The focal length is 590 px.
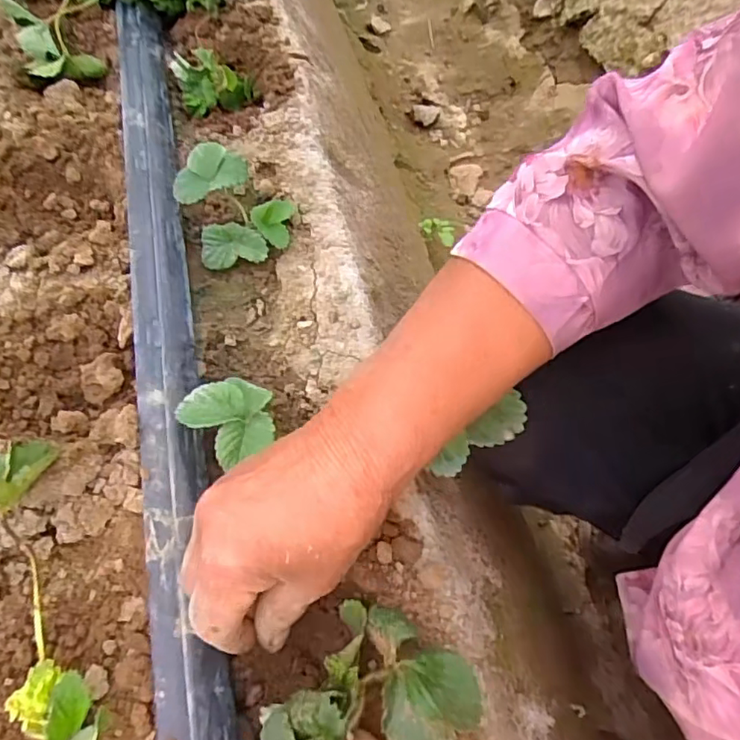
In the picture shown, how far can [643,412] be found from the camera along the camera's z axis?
320 millimetres

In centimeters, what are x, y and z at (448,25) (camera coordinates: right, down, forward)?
(13.9, -60.8, 103.4)

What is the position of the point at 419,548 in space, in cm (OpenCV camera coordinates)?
(2.7, 9.8, 32.1)

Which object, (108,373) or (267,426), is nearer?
(267,426)

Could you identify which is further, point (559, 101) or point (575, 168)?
point (559, 101)

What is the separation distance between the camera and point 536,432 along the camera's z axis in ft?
1.072

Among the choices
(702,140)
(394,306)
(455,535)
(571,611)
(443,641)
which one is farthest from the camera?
(571,611)

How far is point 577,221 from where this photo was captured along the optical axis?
0.886 feet

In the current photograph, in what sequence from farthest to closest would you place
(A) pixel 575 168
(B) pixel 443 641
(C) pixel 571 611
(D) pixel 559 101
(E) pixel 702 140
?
(D) pixel 559 101 → (C) pixel 571 611 → (B) pixel 443 641 → (A) pixel 575 168 → (E) pixel 702 140

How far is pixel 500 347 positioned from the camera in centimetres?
26.5

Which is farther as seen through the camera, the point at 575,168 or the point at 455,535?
the point at 455,535

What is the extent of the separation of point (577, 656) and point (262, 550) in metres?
0.400

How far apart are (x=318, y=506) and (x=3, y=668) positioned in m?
0.203

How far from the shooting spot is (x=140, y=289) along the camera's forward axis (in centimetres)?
39.0

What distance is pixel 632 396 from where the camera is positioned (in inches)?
12.58

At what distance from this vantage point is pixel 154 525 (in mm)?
316

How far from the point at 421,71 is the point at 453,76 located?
5.7 cm

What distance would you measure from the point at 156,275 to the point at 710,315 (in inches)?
13.77

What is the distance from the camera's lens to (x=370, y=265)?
1.480ft

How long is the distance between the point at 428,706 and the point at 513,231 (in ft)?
0.710

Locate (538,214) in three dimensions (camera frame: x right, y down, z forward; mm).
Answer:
(79, -73, 274)

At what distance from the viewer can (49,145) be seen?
460 mm

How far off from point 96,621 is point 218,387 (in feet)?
0.460
